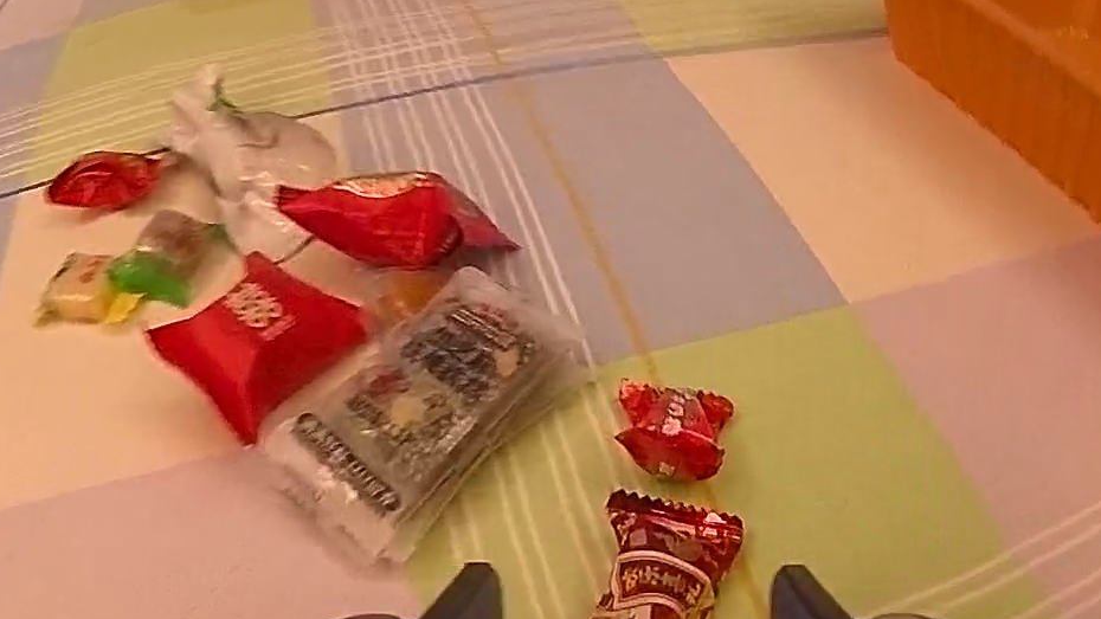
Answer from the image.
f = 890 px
**To stop the red packet @ (256, 341) from being pushed sideways into the red twist-wrapped candy @ (650, 607), which side of the red packet @ (256, 341) should a stopper go on, left or right, as the camera sees it? Return JSON.**
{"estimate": "right"}

**After mirroring the image left-to-right, which would appear higher, the red twist-wrapped candy @ (650, 607) or the smaller red candy @ (673, 427)? Return JSON.**
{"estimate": "the smaller red candy"}

**A box must be placed so both the red packet @ (256, 341) and the red twist-wrapped candy @ (650, 607) are to its right in the image. Which one should it sit just beside, the red packet @ (256, 341) or the red twist-wrapped candy @ (650, 607)? Return JSON.**
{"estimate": "the red packet"}

